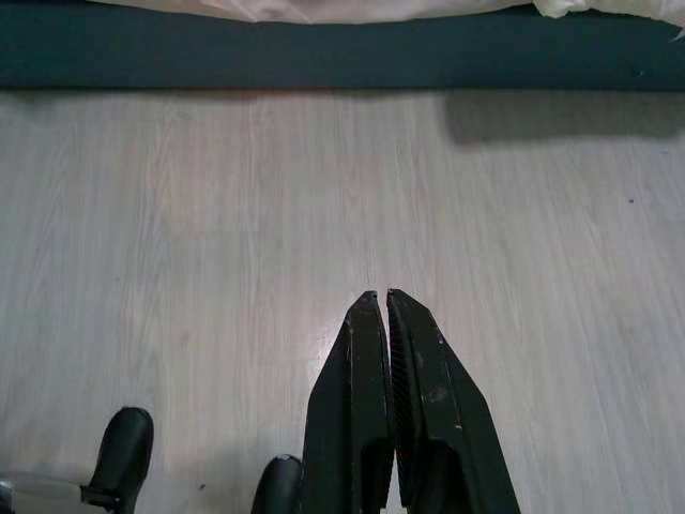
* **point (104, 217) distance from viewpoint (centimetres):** 73.4
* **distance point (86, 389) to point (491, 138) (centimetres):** 82.4
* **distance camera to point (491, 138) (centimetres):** 84.6
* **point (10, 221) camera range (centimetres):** 72.3
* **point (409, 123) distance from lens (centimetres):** 84.1
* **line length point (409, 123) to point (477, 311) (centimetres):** 38.2
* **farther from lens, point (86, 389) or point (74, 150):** point (74, 150)
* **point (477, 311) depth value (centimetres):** 71.5
